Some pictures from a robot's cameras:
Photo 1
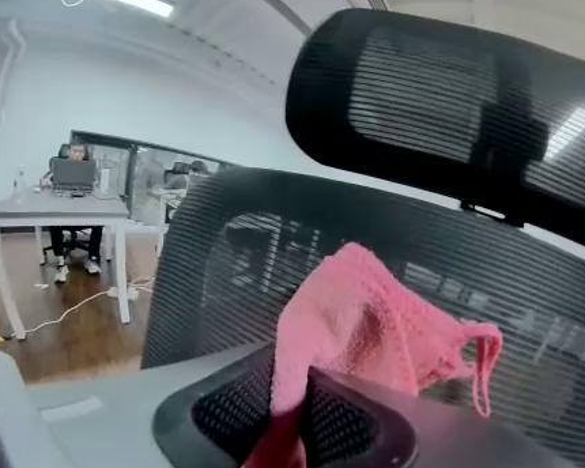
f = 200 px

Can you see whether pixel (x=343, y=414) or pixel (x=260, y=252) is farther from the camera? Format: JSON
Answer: {"value": "pixel (x=260, y=252)"}
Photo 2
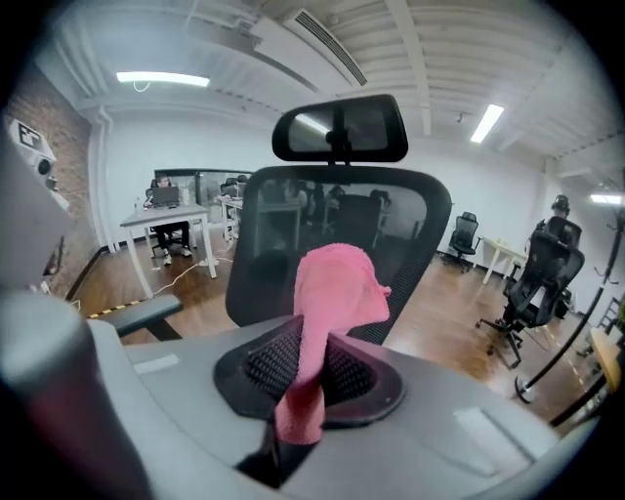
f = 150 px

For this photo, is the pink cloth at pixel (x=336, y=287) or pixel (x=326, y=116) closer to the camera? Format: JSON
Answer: {"value": "pink cloth at pixel (x=336, y=287)"}
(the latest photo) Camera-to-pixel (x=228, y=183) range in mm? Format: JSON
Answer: {"value_mm": 2495}
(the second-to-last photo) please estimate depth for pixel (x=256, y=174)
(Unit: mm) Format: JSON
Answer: {"value_mm": 168}
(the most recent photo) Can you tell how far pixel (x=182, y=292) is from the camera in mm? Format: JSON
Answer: {"value_mm": 1123}
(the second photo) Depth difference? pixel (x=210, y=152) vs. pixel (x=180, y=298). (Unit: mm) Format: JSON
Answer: {"value_mm": 1325}
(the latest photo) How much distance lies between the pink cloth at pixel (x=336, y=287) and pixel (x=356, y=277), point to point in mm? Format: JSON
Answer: {"value_mm": 18}
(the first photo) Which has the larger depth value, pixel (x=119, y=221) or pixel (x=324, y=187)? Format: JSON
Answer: {"value": "pixel (x=119, y=221)"}
